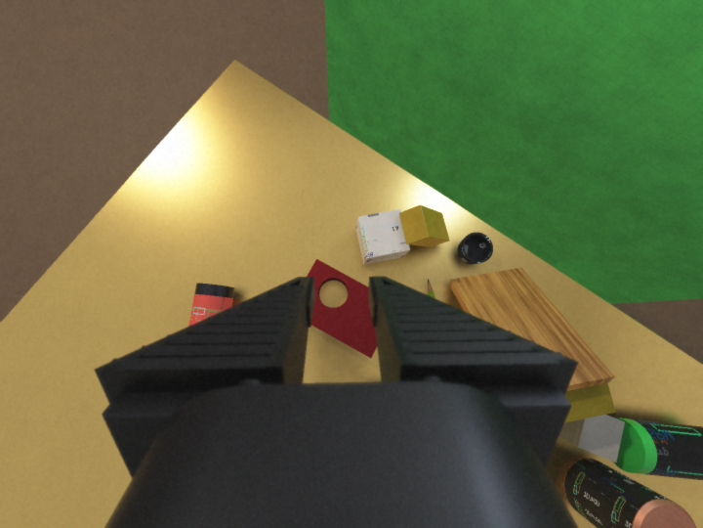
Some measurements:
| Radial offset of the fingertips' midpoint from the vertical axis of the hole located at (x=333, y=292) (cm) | 2.5 centimeters |
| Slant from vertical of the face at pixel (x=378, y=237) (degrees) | 90° |
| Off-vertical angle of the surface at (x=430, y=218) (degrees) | 41° |
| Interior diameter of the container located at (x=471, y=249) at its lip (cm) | 4.1 centimeters |
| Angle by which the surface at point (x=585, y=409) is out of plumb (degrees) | 90° |
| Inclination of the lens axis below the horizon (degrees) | 80° |
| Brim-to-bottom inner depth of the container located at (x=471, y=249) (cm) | 1.9 centimeters |
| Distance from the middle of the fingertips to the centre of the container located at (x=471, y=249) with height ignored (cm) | 22.6 centimeters |
